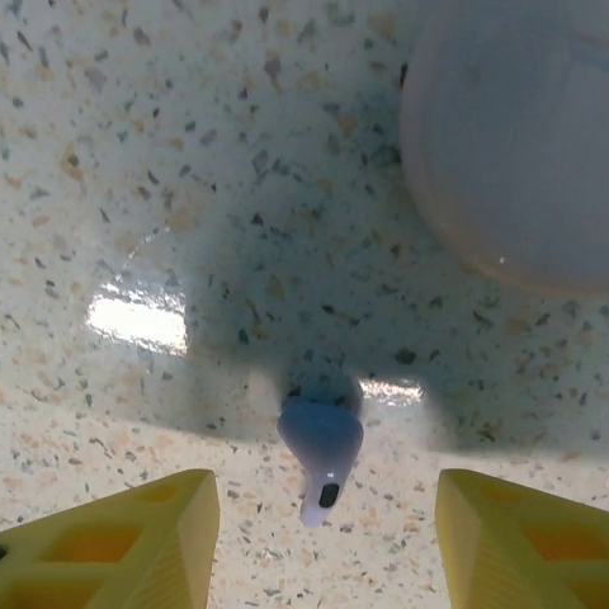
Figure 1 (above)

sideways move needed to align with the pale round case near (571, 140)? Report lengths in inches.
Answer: Something like 1.1 inches to the right.
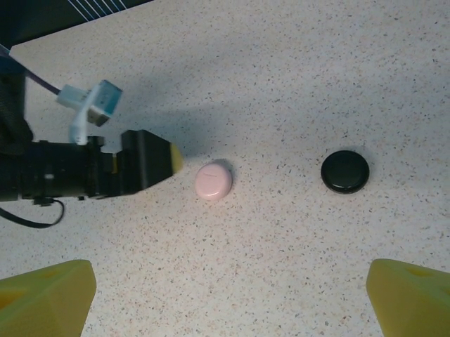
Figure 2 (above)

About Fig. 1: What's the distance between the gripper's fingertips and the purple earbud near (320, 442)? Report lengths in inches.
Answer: 0.4 inches in a straight line.
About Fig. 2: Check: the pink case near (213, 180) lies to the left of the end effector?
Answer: yes
